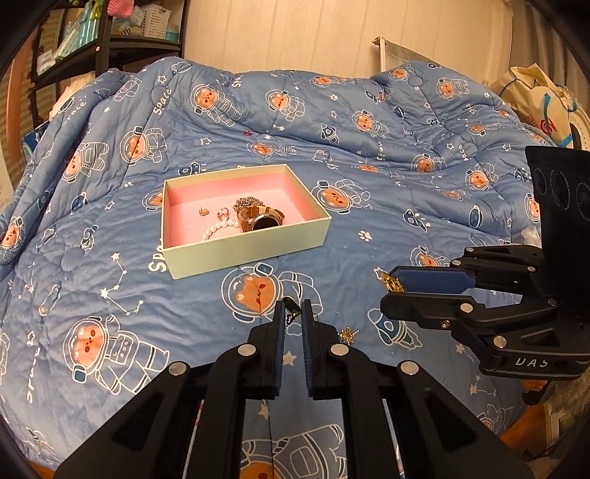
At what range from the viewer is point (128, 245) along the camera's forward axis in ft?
0.801

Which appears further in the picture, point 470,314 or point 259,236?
point 259,236

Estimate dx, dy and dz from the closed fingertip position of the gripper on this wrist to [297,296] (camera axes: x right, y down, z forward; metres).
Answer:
(0.004, 0.017, 0.108)

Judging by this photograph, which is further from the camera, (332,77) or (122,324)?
(332,77)

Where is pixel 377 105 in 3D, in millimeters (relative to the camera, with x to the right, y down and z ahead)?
(257, -439, 562)

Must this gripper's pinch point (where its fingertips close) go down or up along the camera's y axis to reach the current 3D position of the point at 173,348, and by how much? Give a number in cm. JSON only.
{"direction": "down", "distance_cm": 5.6}

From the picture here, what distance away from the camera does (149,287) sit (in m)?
0.211

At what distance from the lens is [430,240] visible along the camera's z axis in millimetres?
346

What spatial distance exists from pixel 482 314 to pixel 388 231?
27.7 cm

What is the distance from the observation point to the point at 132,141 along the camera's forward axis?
330 millimetres

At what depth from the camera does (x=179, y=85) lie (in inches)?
14.20

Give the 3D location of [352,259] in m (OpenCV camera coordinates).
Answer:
(0.075, 0.015, 0.283)

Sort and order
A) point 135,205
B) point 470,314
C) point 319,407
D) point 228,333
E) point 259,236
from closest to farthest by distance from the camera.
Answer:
point 470,314
point 319,407
point 228,333
point 259,236
point 135,205

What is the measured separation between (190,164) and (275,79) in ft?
1.114

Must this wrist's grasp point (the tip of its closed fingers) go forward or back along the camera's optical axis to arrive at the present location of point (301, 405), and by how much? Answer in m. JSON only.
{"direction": "forward", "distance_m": 0.022}

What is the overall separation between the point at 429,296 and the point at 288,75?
0.773m

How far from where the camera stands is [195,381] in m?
0.063

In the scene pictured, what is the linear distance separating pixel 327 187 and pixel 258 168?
12.9cm

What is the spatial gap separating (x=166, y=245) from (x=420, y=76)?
88.7cm

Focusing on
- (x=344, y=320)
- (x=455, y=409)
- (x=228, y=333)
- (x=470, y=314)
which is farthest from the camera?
(x=344, y=320)

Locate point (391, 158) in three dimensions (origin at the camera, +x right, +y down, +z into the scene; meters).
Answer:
(0.267, -0.249, 0.550)

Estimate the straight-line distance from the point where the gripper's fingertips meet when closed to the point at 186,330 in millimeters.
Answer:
123

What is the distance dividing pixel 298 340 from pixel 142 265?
0.665 feet

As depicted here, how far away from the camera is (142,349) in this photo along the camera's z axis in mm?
158

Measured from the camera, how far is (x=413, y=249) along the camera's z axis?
0.321m

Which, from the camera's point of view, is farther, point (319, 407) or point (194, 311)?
point (194, 311)

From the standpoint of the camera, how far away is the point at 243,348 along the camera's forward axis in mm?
78
